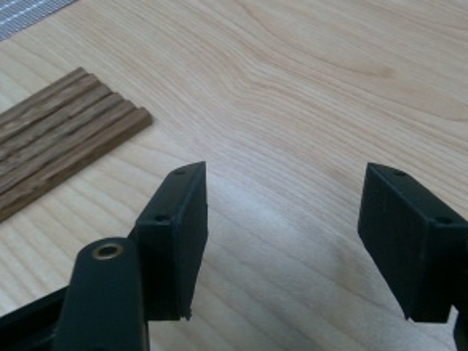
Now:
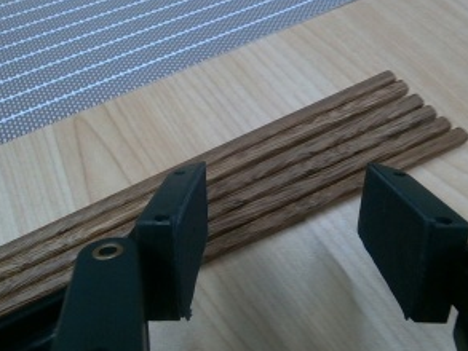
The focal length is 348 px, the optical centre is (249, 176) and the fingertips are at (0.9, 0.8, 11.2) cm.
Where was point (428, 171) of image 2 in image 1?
[115, 157]
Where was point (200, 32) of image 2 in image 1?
out of view
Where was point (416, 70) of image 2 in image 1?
[121, 60]
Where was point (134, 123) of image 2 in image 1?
out of view
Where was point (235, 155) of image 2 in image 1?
out of view
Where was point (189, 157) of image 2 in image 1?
out of view
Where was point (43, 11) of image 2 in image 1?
out of view
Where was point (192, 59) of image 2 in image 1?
out of view
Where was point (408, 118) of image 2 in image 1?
[90, 110]
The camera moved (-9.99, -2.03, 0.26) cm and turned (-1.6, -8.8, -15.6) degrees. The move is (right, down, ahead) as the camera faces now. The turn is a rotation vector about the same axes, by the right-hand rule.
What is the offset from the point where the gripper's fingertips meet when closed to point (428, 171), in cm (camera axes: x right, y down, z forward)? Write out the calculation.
Match in image 1: (115, 157)
Lens distortion: small
Corrected for the turn = (115, 157) rotated by (1.6, 8.8, 15.6) degrees = (183, 121)
Disparity in x = 183 - 428 = -245 px
Pixels from centre = 183 - 249 = -66 px
Depth = (focal length × move right - pixels from centre × move ahead) / disparity = (348 × (-9.99) - (-66) × 0.26) / (-245) = (-3476.52 - (-17.16)) / (-245) = -3459.36 / (-245) = 14.1 cm
Right of the camera = (x - centre x) × depth / focal length = (428 - 249) × 14.1 / 348 = 7.3 cm
Down from the camera = (y - centre y) × depth / focal length = (171 - 176) × 14.1 / 348 = -0.2 cm
Offset = (right, down, depth) - fingertips = (7.3, -0.2, 14.1) - (0.9, 0.8, 11.2) = (6.4, -1.0, 2.9) cm
Would the fingertips close on that exact spot? no
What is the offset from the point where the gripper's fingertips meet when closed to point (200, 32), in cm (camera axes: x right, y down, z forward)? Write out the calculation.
Match in image 1: out of view, so can't triangulate
Depth by eye ≈ 18.3 cm
Right of the camera = (x - centre x) × depth / focal length = (200 - 249) × 18.3 / 348 = -2.6 cm
Down from the camera = (y - centre y) × depth / focal length = (32 - 176) × 18.3 / 348 = -7.6 cm
Offset = (right, down, depth) - fingertips = (-2.6, -7.6, 18.3) - (0.9, 0.8, 11.2) = (-3.5, -8.4, 7.1) cm
Would the fingertips close on that exact spot? no
